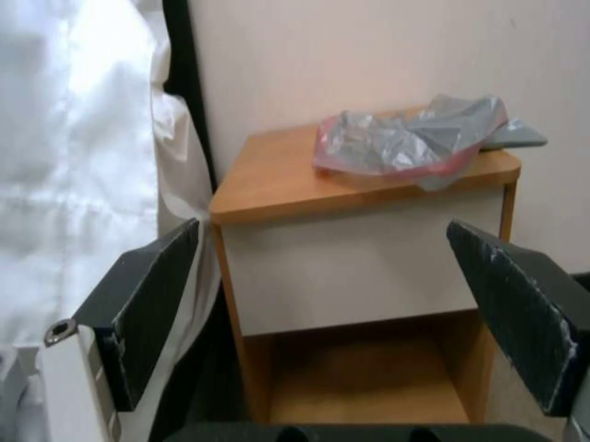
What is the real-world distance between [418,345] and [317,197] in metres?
0.451

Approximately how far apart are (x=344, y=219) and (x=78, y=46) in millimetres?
310

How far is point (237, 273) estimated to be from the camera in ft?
1.367

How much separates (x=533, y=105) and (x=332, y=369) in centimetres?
61.3

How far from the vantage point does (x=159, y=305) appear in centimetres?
9.0

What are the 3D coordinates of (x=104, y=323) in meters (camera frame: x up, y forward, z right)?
(-0.018, 0.069, -0.045)

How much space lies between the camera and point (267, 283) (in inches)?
16.53

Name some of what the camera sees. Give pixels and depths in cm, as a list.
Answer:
- table [276, 178]: 43.1 cm

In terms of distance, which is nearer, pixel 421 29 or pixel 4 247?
pixel 4 247

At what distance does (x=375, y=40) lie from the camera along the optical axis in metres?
0.611

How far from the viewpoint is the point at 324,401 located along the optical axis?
594 mm

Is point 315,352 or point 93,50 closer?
point 93,50

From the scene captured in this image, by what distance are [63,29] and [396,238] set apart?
36.1cm

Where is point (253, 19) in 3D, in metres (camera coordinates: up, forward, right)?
(0.308, 0.607, -0.087)

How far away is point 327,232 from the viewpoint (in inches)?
15.35

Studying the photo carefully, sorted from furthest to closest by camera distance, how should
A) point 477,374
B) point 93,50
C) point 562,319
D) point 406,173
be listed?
point 477,374 > point 406,173 > point 93,50 > point 562,319

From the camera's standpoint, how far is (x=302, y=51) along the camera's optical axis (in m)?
0.623

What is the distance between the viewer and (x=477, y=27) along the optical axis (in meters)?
0.596
